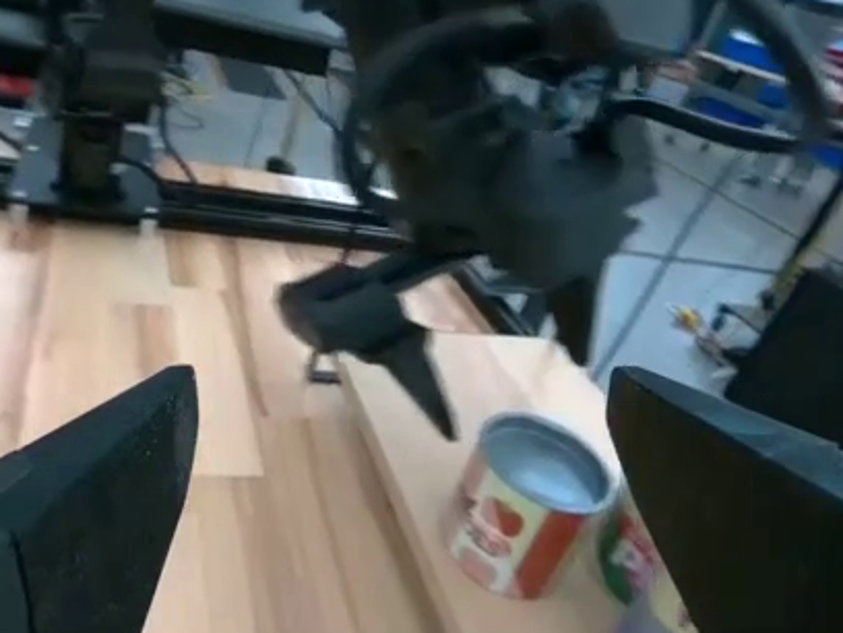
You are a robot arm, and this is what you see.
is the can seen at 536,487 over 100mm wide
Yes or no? no
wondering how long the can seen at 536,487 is It comes to about 82mm.
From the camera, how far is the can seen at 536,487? About 294mm.
